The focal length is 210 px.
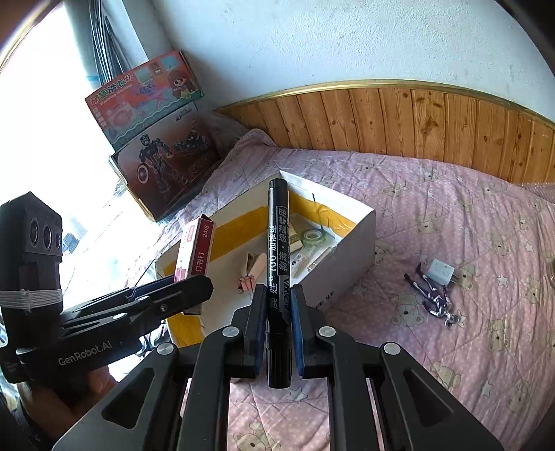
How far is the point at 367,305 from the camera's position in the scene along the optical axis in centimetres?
29.1

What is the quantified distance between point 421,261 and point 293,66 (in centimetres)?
63.1

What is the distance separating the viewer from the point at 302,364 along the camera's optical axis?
0.068 meters

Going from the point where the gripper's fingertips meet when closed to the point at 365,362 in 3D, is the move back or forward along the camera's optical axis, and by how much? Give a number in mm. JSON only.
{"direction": "back", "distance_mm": 65}

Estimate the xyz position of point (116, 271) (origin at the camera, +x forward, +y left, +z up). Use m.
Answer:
(0.619, 0.596, -0.134)

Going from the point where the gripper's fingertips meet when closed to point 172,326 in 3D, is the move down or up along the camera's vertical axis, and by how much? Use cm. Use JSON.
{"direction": "down", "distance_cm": 8.3}

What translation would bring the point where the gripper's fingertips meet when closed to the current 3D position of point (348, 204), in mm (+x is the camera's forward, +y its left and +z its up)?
(167, -102, 81)

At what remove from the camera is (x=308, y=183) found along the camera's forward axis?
0.351m

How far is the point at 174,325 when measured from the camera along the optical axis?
24.5 centimetres

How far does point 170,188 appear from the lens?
77.8 centimetres

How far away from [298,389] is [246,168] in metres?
0.697

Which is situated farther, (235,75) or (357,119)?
(235,75)

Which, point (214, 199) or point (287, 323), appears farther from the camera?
point (214, 199)

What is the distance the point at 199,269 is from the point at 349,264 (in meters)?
0.202

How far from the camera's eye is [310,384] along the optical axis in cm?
23.5

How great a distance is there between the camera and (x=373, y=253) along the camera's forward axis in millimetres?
316

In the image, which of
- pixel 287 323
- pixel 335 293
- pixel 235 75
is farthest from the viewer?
pixel 235 75

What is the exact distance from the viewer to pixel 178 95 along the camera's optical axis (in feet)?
2.319

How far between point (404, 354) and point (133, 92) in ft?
3.225

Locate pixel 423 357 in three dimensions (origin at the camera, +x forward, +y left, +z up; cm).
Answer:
(20.1, -19.7, -16.5)

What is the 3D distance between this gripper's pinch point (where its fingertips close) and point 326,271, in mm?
130

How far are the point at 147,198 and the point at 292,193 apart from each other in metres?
0.593

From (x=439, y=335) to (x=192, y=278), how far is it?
1.034 ft

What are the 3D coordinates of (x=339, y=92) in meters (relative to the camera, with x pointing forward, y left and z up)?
(0.495, -0.178, 0.409)

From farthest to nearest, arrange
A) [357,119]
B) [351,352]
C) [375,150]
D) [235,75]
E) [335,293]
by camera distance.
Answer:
[235,75], [375,150], [357,119], [335,293], [351,352]

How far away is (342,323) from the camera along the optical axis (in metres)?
0.285

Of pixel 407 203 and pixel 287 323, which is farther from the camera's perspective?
pixel 407 203
